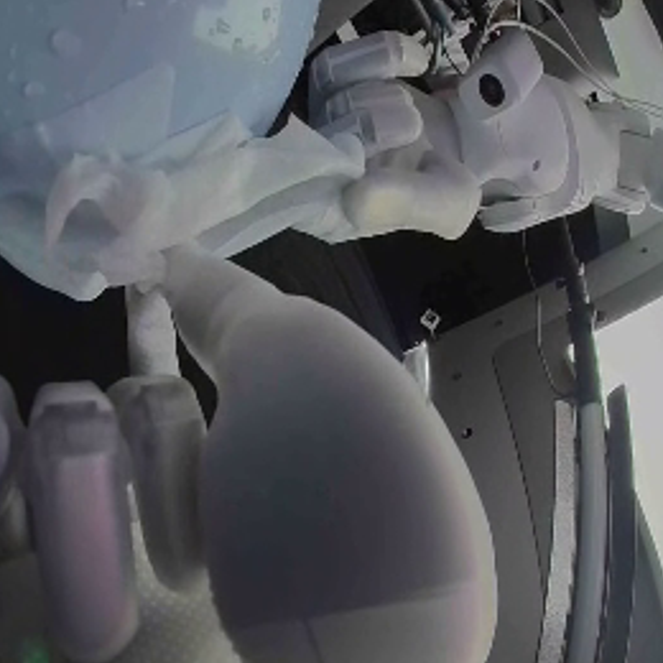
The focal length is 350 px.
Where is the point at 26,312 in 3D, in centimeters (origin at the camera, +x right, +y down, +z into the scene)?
(-47.5, -3.1, 39.3)

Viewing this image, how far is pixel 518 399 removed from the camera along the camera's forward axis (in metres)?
2.153

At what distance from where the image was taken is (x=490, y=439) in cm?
205.8

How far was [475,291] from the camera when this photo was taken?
3.004m

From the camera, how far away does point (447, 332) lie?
3.186 meters

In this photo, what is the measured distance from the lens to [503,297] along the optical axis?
2.955 metres

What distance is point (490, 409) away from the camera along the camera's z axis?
2.243m

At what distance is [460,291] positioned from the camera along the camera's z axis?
9.939 ft

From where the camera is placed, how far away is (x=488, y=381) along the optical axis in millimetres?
2443

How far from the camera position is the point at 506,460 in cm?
188.4
